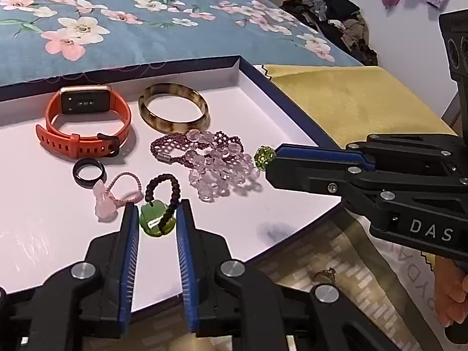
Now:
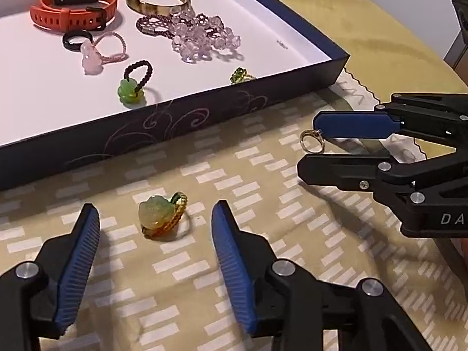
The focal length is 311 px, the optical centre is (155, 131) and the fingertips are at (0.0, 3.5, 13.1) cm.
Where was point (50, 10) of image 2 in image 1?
[58, 135]
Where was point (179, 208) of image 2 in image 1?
out of view
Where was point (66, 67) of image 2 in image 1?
[77, 207]
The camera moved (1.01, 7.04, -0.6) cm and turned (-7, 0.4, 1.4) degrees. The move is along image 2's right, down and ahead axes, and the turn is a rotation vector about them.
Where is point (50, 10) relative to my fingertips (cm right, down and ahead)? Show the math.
Same point in image 1: (58, 135)
Lens distortion: too large to triangulate
Depth by eye ≈ 21.4 cm
Right of the camera ≈ -8.0 cm
Down from the camera ≈ -9.2 cm
From the fingertips = (right, down, depth) - fingertips = (-8.0, -9.2, 21.4) - (0.0, 3.5, 13.1) = (-8.0, -12.7, 8.3) cm
Between the fingers? no
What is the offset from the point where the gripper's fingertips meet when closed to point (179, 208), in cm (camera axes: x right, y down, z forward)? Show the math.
Same point in image 1: out of view, so can't triangulate
Depth by eye ≈ 13.1 cm
Right of the camera = (x - centre x) · depth / focal length = (179 - 155) · 13.1 / 311 = 1.0 cm
Down from the camera = (y - centre y) · depth / focal length = (208 - 131) · 13.1 / 311 = 3.2 cm
From the fingertips = (right, down, depth) - fingertips = (1.0, 3.2, 13.1) - (0.0, 3.5, 13.1) = (1.0, -0.3, 0.0) cm
Between the fingers? yes
